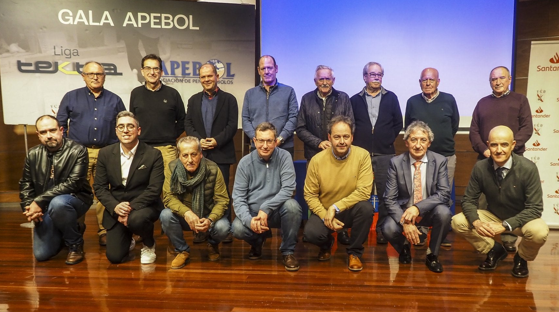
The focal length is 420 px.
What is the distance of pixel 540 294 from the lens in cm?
253

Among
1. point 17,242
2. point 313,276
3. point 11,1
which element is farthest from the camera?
point 11,1

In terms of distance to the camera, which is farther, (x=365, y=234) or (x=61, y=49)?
(x=61, y=49)

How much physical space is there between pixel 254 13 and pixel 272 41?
365mm

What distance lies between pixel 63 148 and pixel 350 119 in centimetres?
221

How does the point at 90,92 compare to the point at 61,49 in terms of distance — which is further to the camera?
the point at 61,49

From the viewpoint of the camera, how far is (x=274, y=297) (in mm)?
2457

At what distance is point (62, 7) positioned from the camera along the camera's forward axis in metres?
4.54

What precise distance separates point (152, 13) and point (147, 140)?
172 centimetres

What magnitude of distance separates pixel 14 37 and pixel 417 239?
4542 mm

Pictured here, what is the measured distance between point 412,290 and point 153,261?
1.86 m

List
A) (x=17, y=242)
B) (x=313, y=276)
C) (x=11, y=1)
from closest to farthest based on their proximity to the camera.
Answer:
1. (x=313, y=276)
2. (x=17, y=242)
3. (x=11, y=1)

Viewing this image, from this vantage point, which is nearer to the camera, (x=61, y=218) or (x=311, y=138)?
(x=61, y=218)

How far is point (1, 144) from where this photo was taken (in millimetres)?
5294

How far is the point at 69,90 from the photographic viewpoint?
4624 mm

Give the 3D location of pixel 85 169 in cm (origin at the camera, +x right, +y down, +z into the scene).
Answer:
(-152, 10, 327)

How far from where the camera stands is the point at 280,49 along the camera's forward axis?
476cm

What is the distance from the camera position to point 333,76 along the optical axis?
378 cm

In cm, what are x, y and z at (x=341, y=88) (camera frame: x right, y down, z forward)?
(71, -78, 476)

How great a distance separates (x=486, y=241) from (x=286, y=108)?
1.94m

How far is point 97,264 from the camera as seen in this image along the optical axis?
3081mm

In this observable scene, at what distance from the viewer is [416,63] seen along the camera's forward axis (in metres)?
4.70

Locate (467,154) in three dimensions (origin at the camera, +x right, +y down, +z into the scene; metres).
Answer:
(2.38, -0.01, 5.24)
